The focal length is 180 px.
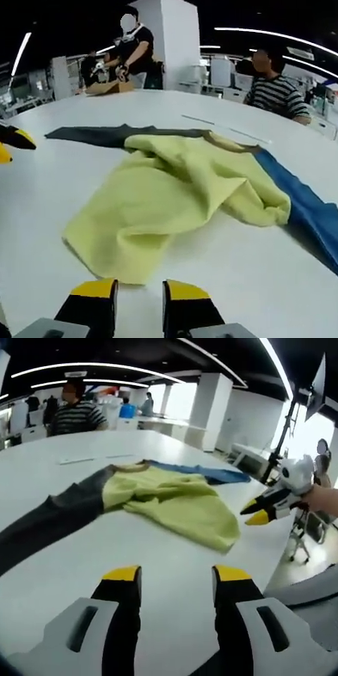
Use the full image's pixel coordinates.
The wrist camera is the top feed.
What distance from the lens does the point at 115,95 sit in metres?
1.139

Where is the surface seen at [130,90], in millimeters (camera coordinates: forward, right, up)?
(1322, -279, 627)

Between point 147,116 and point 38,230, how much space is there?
48.8 centimetres

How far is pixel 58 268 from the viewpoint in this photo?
0.122m

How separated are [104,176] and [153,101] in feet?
2.158

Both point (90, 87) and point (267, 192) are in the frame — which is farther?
point (90, 87)

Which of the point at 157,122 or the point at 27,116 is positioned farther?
the point at 27,116

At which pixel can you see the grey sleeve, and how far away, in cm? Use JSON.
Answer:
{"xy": [103, 133], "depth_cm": 40.6}

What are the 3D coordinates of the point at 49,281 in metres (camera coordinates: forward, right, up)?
(0.109, -0.100, -0.096)

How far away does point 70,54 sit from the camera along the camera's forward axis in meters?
4.265

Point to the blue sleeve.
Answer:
[330, 238]

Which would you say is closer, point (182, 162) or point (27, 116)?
point (182, 162)

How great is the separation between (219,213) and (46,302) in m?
0.195

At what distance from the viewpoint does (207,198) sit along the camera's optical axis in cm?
16.5

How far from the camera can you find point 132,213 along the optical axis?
0.547 feet

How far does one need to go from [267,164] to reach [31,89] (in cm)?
621.5

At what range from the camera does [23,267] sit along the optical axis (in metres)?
0.114

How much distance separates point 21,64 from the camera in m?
3.484

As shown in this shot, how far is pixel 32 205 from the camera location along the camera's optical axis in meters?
0.193
